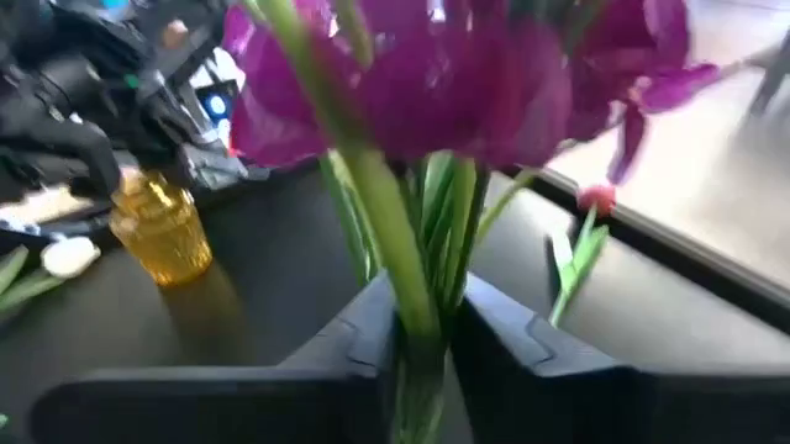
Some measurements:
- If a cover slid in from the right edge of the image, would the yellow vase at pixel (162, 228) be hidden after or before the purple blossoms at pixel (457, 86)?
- After.
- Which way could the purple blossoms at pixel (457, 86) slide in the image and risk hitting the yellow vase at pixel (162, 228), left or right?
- Left.
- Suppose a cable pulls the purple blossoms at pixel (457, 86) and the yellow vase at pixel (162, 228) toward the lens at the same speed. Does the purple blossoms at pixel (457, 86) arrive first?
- Yes.
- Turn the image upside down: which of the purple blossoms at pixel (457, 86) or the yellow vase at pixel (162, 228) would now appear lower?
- The purple blossoms.
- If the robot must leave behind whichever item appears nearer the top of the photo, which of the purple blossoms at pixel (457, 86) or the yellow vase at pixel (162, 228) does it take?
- The yellow vase.
